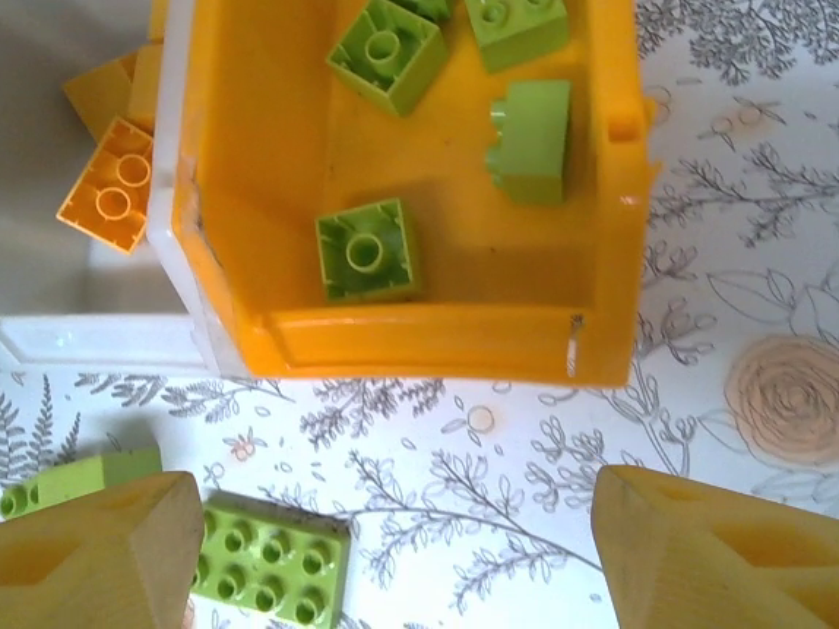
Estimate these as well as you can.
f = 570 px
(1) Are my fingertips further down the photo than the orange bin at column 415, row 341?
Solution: Yes.
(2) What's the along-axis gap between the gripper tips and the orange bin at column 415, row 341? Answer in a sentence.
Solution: Counting only the direction the gripper points, the orange bin at column 415, row 341 is ahead of the jaw tips by 7.5 centimetres.
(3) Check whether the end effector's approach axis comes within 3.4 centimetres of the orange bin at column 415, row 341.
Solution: Yes.
